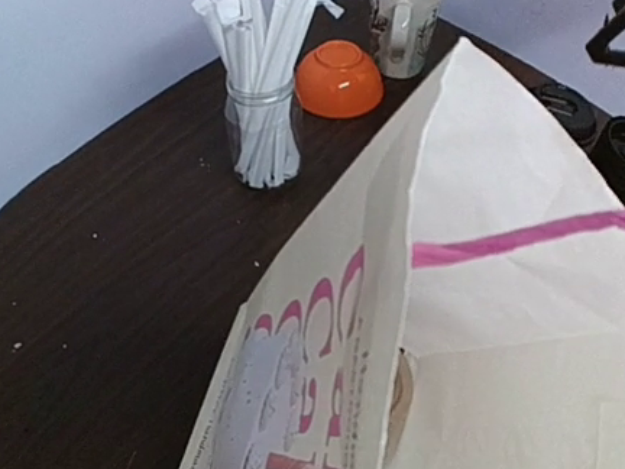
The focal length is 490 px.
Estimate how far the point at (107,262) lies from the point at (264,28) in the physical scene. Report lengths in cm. Straight line: 26.8 centimetres.
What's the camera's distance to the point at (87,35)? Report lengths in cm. Approximately 49.2 centimetres.
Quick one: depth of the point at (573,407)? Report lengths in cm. 21.7 centimetres from the camera.
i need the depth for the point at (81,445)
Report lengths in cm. Roughly 35.5 centimetres.
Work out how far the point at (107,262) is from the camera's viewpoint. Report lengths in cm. The camera is 45.9 centimetres from the point at (107,262).
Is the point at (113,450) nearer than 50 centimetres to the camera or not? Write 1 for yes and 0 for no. 1
